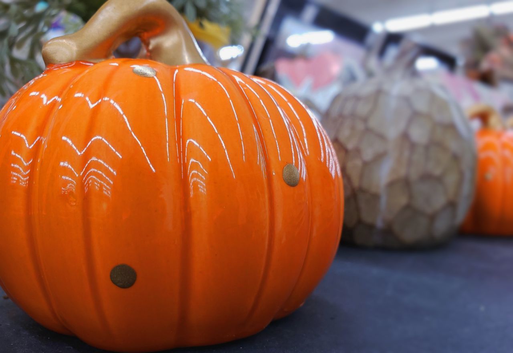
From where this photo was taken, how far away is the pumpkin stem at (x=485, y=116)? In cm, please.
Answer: 91.6
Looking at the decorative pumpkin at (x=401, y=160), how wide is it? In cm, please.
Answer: 14.6
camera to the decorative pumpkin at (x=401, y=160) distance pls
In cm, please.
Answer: 74.9
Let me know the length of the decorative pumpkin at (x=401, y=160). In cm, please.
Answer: 21.4
